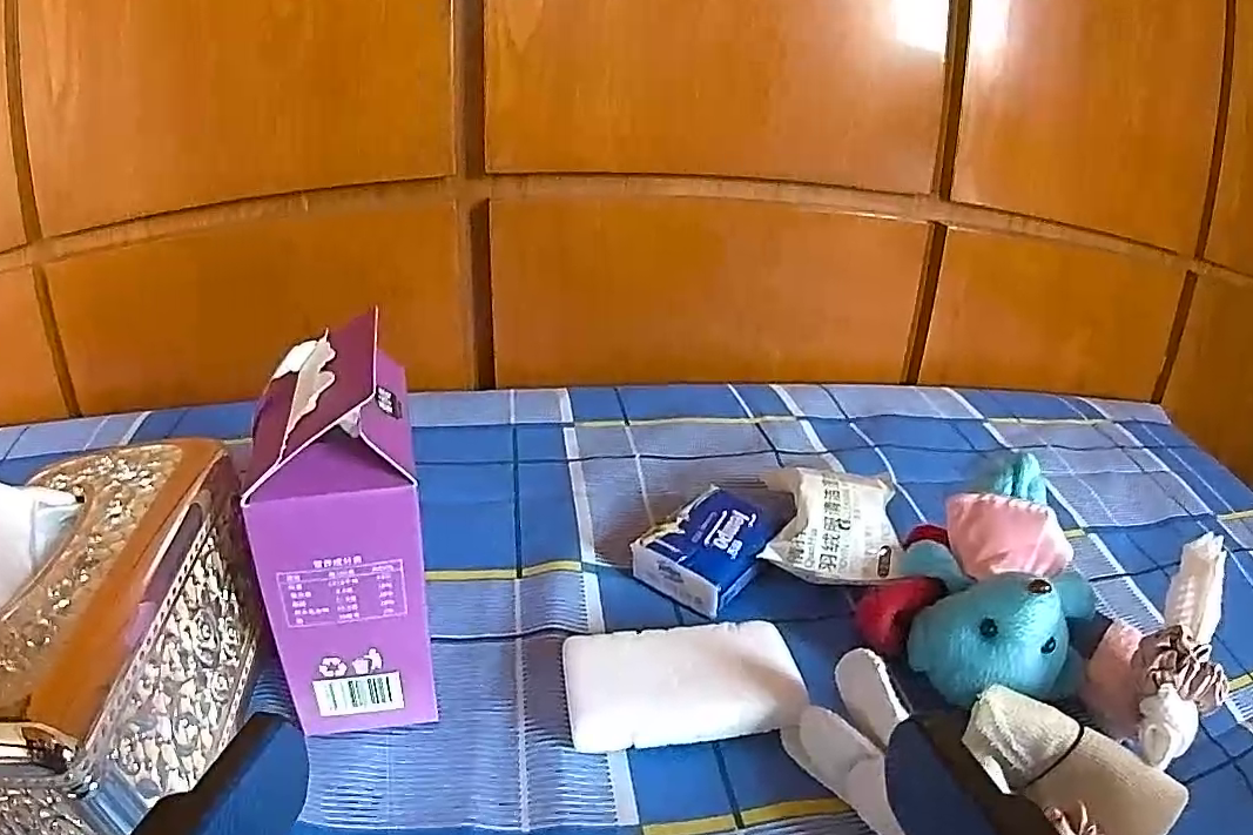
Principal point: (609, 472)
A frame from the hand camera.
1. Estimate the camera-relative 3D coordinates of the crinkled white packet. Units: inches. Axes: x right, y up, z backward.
4.7, -0.7, -13.9
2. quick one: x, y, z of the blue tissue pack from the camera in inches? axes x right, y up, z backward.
2.2, -0.9, -14.1
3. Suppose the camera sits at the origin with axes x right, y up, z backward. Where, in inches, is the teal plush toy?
6.7, -2.0, -10.7
